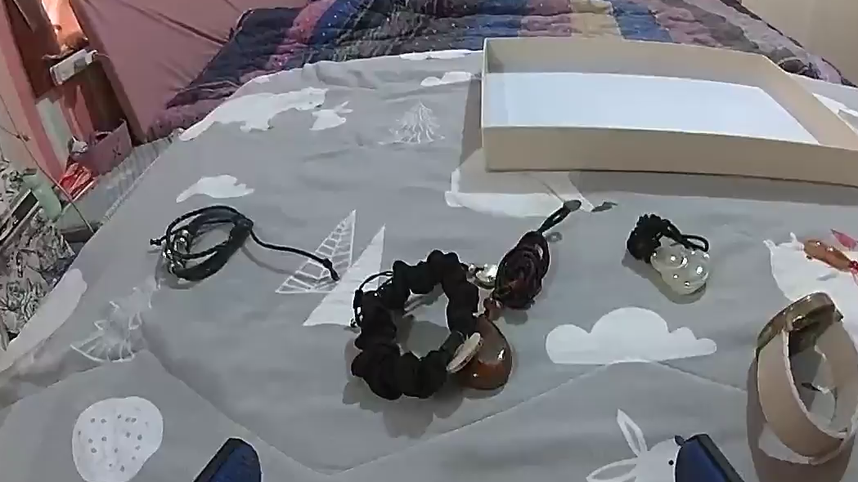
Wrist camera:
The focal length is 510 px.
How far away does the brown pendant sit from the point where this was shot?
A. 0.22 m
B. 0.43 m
A

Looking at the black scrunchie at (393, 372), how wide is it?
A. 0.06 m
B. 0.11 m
A

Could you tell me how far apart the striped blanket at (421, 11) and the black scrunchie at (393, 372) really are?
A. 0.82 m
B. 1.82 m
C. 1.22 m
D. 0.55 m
B

